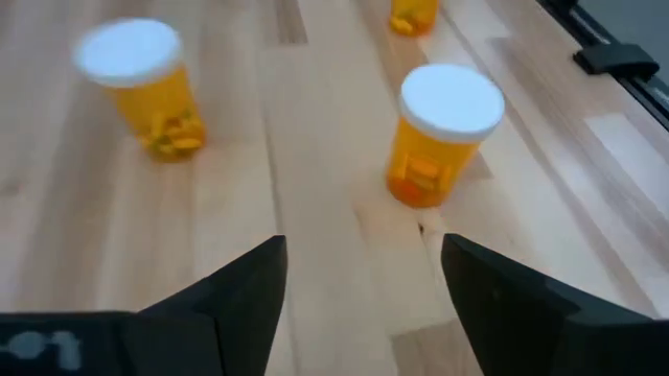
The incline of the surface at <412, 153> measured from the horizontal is 85°.
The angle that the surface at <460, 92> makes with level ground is 1°.
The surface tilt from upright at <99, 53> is 87°.
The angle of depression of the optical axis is 57°.
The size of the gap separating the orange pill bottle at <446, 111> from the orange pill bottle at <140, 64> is 4.2 inches.
